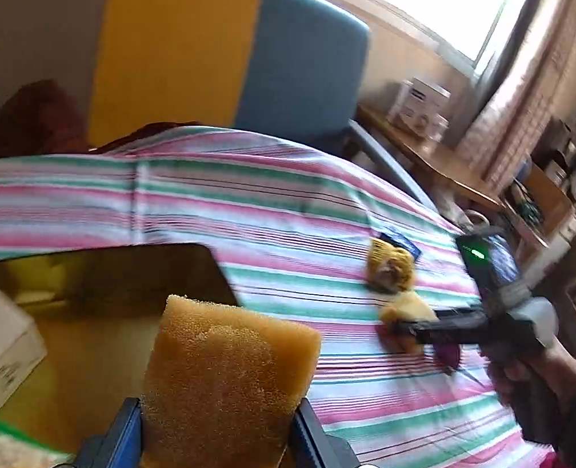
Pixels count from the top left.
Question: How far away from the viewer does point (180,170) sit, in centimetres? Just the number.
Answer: 44.6

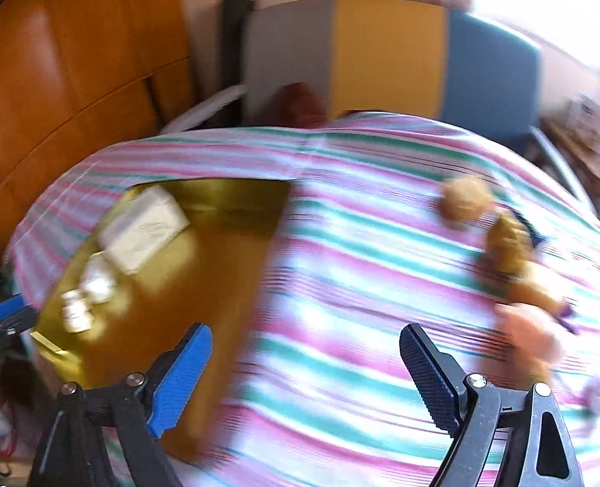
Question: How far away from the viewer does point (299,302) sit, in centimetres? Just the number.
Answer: 23.6

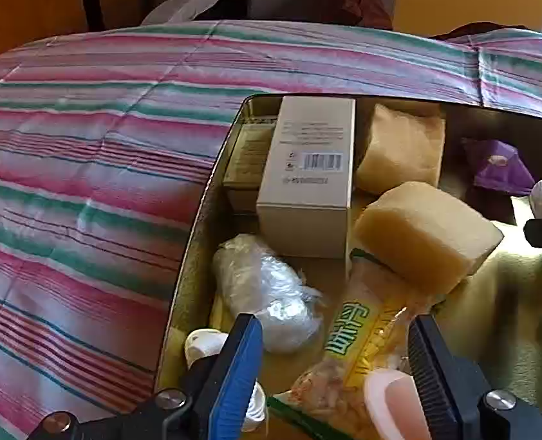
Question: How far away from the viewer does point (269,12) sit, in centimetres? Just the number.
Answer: 92.2

